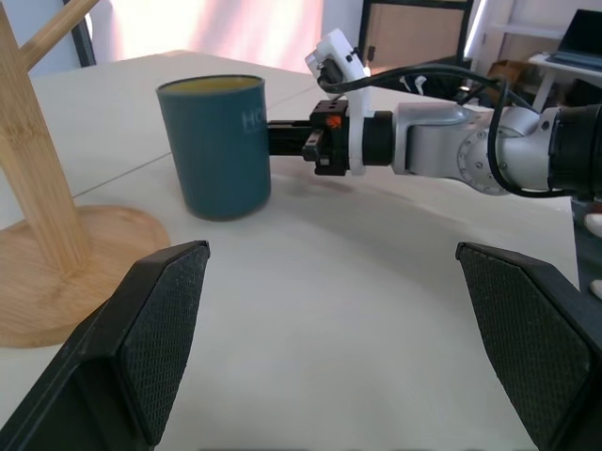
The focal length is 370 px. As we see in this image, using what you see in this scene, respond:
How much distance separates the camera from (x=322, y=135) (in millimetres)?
298

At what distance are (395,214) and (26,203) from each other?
0.867 feet

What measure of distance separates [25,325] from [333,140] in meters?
0.24

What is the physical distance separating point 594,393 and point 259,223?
0.865 ft

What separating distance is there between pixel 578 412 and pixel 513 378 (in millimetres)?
16

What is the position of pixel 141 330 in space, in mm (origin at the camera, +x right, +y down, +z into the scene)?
(-27, 18, 64)

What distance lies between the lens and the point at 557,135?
0.781 feet

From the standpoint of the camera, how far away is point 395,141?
292 mm

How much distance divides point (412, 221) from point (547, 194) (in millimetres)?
100

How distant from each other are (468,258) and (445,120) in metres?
0.21

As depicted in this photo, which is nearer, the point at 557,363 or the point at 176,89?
the point at 557,363

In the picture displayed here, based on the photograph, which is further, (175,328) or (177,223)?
(177,223)

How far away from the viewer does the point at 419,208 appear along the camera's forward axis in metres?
0.34

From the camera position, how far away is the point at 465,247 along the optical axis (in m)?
0.10

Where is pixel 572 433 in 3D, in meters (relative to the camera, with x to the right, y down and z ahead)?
(0.045, 0.035, 0.061)

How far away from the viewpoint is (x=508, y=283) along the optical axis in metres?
0.08

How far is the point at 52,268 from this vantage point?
23.8 cm

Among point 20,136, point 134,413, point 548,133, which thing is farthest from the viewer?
point 548,133

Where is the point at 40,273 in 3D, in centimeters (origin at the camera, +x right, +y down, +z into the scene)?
(-16.5, 3.0, 23.4)

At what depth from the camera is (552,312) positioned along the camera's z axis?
6.5 cm

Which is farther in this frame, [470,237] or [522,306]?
[470,237]

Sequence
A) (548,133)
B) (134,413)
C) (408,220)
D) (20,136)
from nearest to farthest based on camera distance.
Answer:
(134,413), (20,136), (548,133), (408,220)

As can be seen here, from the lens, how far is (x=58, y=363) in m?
0.06
